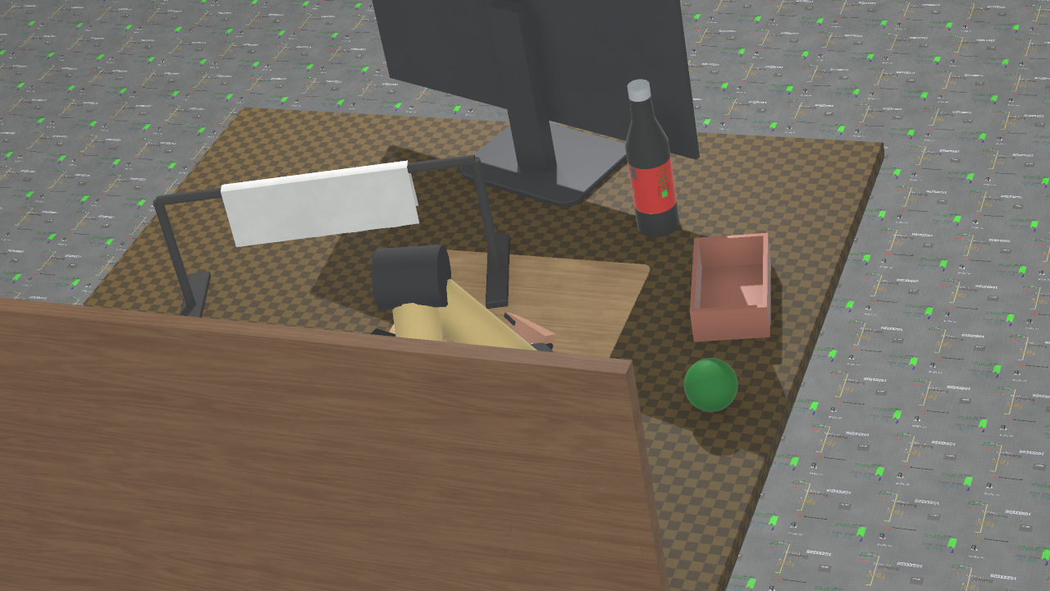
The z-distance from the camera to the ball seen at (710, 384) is 2.45 m.
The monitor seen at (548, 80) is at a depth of 2.89 m.
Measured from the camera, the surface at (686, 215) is 2.84 m away.
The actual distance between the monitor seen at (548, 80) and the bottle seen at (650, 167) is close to 0.24 m.
